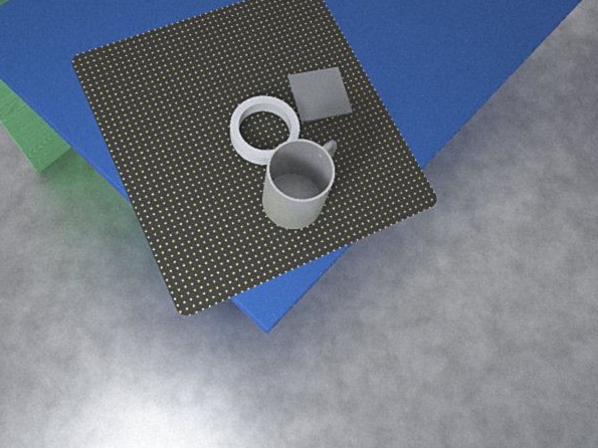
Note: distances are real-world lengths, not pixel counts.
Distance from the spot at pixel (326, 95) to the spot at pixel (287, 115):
7.9 cm
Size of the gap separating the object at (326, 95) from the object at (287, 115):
0.9 cm
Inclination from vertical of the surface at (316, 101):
90 degrees
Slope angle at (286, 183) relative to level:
0 degrees
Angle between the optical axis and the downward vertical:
20 degrees
